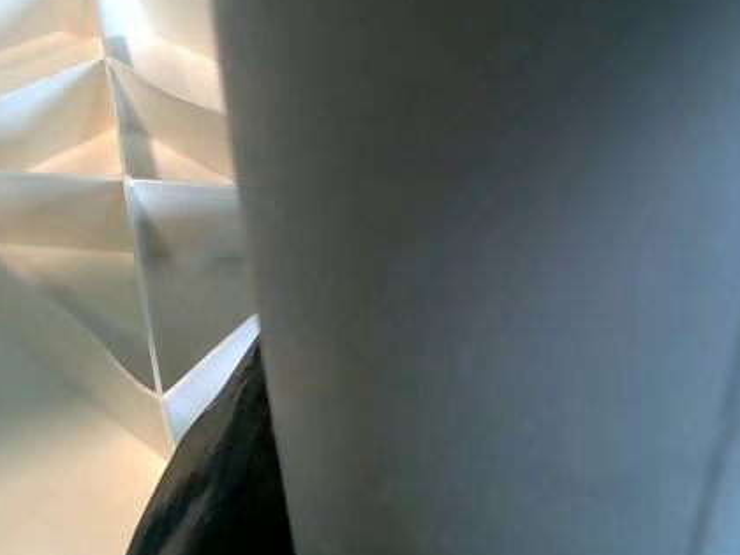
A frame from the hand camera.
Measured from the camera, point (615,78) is 38 mm away.
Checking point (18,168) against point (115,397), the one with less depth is point (115,397).
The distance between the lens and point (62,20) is 377 mm.
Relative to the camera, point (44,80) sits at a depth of 335 mm.
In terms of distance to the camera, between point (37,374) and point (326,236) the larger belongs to point (37,374).
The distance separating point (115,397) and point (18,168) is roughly 147 mm.
